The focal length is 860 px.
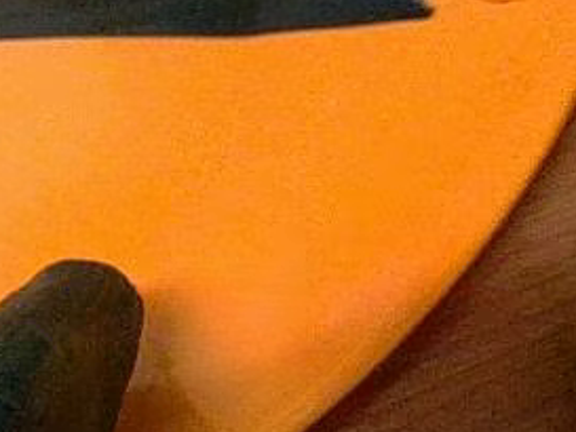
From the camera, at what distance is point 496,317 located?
108mm

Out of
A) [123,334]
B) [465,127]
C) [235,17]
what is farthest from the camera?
[235,17]

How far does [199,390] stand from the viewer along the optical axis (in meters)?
0.105

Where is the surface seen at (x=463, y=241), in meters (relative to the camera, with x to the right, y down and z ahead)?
(0.022, 0.003, 0.109)

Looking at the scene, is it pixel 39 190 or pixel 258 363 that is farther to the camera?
pixel 39 190

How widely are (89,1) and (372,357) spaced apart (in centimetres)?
8.9

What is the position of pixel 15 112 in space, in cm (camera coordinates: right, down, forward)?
(-4.5, -1.7, 14.1)

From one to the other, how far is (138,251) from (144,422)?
0.025 m

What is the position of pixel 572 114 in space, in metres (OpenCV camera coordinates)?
(0.042, -0.015, 0.123)

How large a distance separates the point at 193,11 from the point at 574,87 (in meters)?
0.067

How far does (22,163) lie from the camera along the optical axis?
0.440 feet

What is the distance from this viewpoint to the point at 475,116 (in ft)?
0.391

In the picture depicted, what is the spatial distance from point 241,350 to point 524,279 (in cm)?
3.8

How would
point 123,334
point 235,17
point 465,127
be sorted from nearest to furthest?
point 123,334, point 465,127, point 235,17

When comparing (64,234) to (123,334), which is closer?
(123,334)

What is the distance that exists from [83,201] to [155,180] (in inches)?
0.44

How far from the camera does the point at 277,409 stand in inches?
4.01

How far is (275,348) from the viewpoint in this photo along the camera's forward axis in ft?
0.348

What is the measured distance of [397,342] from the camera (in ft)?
0.347

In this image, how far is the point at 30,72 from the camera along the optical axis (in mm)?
147

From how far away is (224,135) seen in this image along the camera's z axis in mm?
129

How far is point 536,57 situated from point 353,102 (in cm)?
2.7

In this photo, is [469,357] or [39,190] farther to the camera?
[39,190]
